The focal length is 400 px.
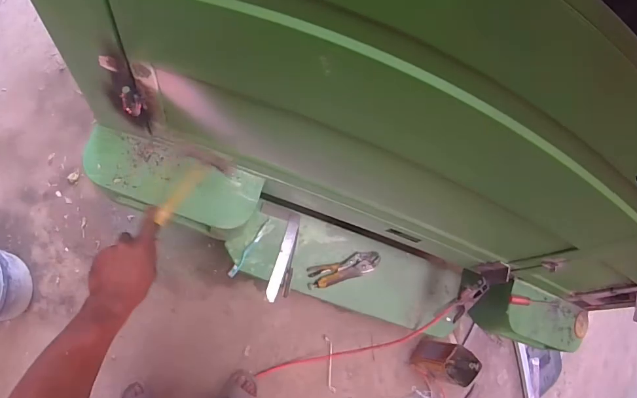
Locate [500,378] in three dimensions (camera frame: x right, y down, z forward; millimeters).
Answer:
(875, 754, 1540)

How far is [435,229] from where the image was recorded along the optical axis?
829 millimetres

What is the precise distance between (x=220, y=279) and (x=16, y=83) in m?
1.247

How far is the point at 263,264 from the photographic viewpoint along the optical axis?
1.037 m

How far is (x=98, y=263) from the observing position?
46.3cm

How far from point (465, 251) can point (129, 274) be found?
729mm

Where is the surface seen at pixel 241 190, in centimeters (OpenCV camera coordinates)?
(-15.8, -1.8, 81.4)

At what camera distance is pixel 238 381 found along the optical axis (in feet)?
4.184

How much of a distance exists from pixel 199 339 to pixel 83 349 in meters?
0.951

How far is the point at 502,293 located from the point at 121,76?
3.192 feet

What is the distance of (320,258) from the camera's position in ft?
3.651

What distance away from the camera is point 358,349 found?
4.644 ft

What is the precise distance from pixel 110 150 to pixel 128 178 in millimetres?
75

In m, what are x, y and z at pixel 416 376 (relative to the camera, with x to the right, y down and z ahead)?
(0.428, 0.672, 1.443)

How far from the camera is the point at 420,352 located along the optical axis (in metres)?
1.410

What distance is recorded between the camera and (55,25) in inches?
16.90

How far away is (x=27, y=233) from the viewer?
120.3 cm
